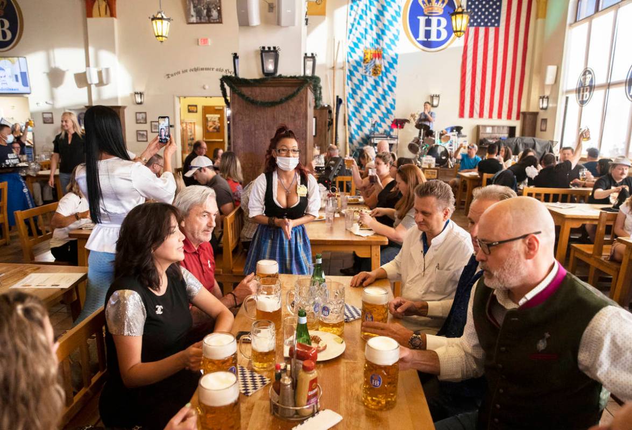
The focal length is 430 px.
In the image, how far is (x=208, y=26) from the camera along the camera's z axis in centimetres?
1140

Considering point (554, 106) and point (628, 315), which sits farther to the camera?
point (554, 106)

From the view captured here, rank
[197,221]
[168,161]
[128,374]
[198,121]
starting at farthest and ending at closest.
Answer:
1. [198,121]
2. [168,161]
3. [197,221]
4. [128,374]

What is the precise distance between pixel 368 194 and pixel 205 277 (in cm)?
316

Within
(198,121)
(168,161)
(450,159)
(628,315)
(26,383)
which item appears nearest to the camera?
(26,383)

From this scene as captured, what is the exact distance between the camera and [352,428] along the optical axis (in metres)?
1.19

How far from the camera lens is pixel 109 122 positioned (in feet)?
7.66

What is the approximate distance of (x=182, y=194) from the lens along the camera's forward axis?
230 cm

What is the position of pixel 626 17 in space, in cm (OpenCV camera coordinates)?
(678, -431, 932)

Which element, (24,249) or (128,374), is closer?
(128,374)

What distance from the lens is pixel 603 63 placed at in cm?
1011

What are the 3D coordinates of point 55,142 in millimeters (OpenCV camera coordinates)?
(-3978, -1099, 6508)

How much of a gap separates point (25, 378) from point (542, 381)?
138 centimetres

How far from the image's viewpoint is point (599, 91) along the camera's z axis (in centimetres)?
1020

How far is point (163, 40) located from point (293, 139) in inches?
314

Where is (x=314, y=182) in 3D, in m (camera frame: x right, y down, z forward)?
(-0.01, -0.25, 3.24)

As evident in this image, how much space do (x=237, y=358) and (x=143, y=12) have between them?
40.3 ft

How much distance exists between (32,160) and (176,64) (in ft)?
14.4

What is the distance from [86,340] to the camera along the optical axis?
4.92 ft

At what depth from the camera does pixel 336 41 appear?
12156 mm

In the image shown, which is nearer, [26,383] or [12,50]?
[26,383]

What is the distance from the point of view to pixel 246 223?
3986mm

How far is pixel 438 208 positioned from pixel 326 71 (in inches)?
427
